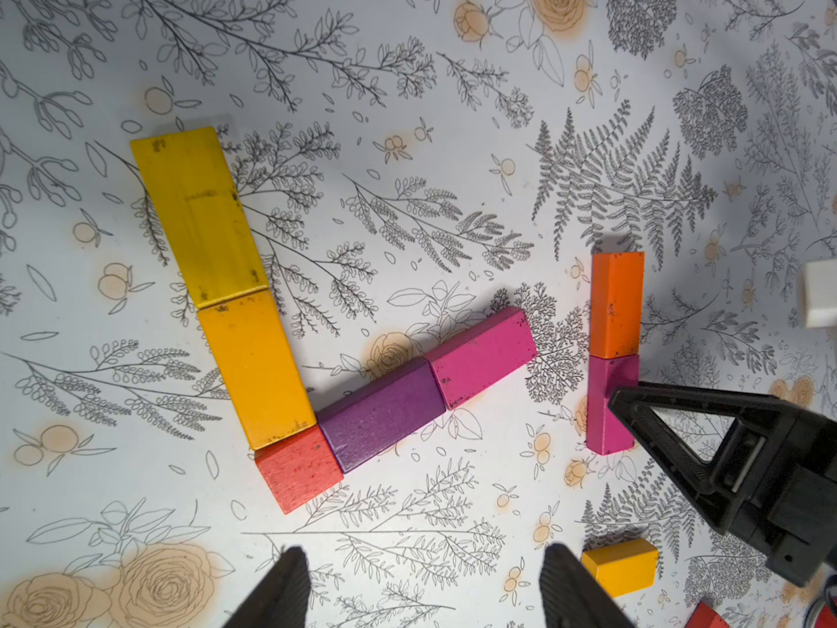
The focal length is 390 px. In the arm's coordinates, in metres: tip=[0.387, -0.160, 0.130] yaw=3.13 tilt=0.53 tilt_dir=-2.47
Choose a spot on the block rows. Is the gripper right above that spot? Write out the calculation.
Block rows: at (376, 418)
Spot straight below the gripper: (335, 430)
Offset right in the picture ≈ 0.020 m
Offset up in the picture ≈ 0.003 m
Picture right, in the arm's axes = (cos(yaw), sin(yaw)) = (cos(3.13), sin(3.13)) = (-1.000, 0.012)
Picture up, in the arm's axes = (-sin(yaw), cos(yaw)) = (-0.012, -1.000)
Move = offset right × picture right + offset up × picture up = 0.020 × (-1.000, 0.012) + 0.003 × (-0.012, -1.000) = (-0.020, -0.003) m
Goal = tip + move = (0.387, -0.160) + (-0.020, -0.003) = (0.367, -0.163) m
Length of the move = √((-0.020)² + (-0.003)²) = 0.02022 m
Lined up (within 0.02 m)? 0.02022 ≥ 0.02, so no
